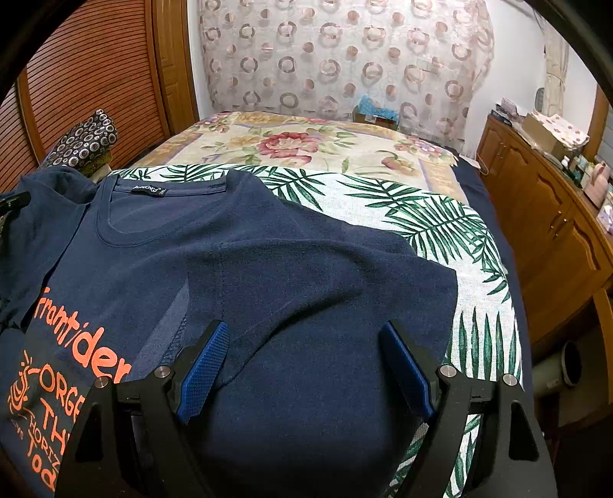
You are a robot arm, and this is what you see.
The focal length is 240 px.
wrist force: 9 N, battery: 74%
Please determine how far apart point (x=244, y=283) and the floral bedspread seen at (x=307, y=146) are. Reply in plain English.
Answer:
0.868 metres
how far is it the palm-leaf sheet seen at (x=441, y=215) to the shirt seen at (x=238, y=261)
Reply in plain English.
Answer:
Just about 0.168 metres.
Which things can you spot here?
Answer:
Navy clothes, patterned fabrics, a curtain, a wooden cabinet, a gripper
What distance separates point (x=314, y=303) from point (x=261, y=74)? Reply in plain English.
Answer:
It's about 1.973 metres.
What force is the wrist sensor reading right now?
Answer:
The wrist force sensor reads 9 N.
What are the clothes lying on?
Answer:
Leaf-print and floral fabric
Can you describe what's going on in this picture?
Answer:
A black gripper with blue pads is positioned over dark navy clothing spread out on patterned fabric. One garment has orange lettering on it. Behind it are a sheer curtain with circle patterns and a wooden cabinet with various items on top.
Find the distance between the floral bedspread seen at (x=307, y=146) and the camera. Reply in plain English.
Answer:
Maybe 0.855 metres.
